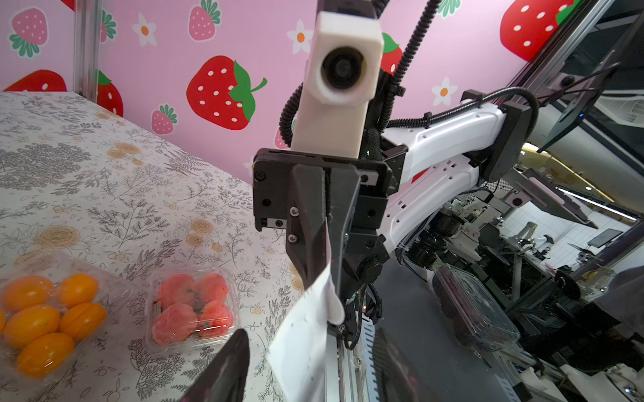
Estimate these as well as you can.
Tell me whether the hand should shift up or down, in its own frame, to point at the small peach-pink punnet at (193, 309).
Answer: Down.
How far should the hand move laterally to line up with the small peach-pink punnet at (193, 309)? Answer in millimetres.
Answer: 141 mm left.
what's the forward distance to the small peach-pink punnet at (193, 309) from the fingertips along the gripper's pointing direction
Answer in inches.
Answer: 4.8 in.
